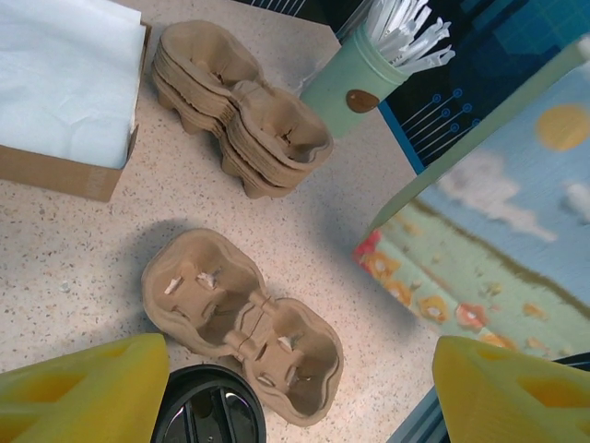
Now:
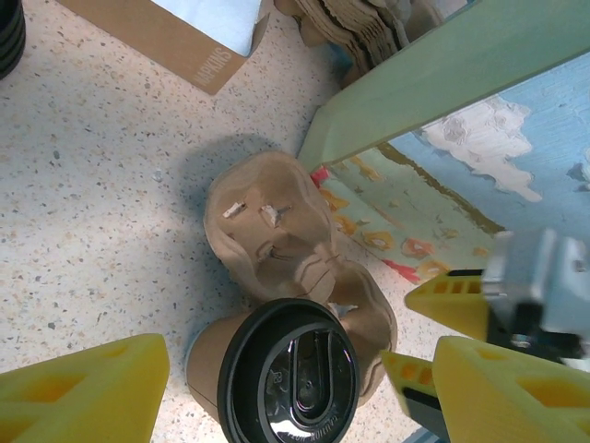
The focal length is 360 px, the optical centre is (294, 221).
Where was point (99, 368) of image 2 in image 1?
on the gripper
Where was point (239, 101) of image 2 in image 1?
[134, 199]
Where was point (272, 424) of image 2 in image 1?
out of view
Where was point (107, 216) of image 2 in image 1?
[19, 338]
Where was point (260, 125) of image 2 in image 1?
[159, 215]
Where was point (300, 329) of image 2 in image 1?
[189, 392]
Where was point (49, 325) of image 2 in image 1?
out of view
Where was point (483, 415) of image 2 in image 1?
on the gripper
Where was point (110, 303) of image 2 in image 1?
hidden
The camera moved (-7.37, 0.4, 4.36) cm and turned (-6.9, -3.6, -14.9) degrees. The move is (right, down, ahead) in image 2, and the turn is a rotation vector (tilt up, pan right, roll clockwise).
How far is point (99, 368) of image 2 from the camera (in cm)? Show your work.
Match in image 1: it moves with the camera, so can't triangulate
Depth ≈ 7.0 cm
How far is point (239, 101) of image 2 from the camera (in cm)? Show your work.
Match in image 1: (134, 199)
Lens distortion: small
Corrected for the turn = (134, 199) rotated by (6.9, 3.6, 14.9) degrees = (174, 119)
Shift in x = 174 - 239 = -65 px
Pixels from centre = 174 - 294 = -120 px
Depth = (focal length × move right - pixels from centre × move ahead) / shift = (360 × (-7.37) - (-120) × 4.36) / (-65) = (-2653.2 - (-523.2)) / (-65) = -2130 / (-65) = 32.8 cm
